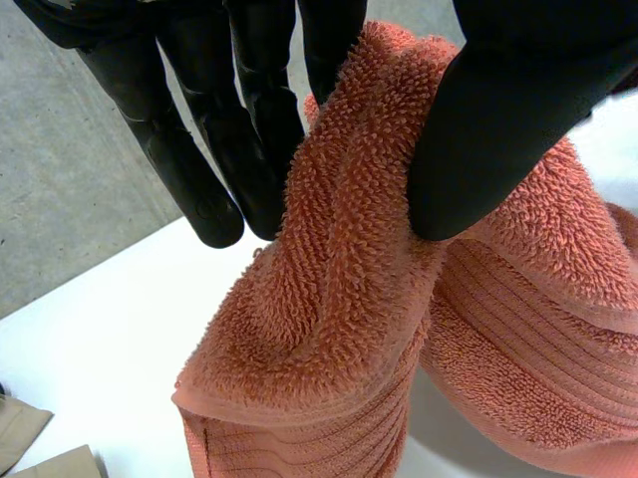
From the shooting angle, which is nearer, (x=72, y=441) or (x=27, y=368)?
(x=72, y=441)

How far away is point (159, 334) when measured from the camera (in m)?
0.409

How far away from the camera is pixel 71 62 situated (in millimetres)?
547

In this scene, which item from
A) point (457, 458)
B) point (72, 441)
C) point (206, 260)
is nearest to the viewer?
point (457, 458)

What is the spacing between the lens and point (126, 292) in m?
0.518

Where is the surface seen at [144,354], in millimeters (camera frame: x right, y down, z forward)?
(-176, 112, 390)

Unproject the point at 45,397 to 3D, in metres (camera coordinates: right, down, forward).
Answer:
(-0.271, 0.154, 0.383)

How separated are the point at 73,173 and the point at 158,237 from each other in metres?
0.155

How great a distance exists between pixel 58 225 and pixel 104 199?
0.075 m

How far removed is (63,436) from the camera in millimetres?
331

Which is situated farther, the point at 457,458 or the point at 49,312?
the point at 49,312

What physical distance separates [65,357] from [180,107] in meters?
0.414

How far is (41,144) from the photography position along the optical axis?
1.819 ft

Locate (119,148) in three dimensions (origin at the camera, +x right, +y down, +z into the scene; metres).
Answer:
(-0.316, -0.147, 0.612)

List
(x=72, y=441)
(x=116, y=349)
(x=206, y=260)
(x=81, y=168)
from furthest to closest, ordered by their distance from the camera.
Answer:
(x=81, y=168) → (x=206, y=260) → (x=116, y=349) → (x=72, y=441)

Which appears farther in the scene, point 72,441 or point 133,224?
point 133,224

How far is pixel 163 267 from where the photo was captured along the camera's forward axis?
54.3cm

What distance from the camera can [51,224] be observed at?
1.932 feet

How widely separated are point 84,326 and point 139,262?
0.132 meters

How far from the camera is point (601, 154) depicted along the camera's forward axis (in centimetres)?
43.9

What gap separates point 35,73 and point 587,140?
722 millimetres

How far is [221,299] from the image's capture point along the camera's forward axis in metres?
0.426

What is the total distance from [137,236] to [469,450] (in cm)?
60.3
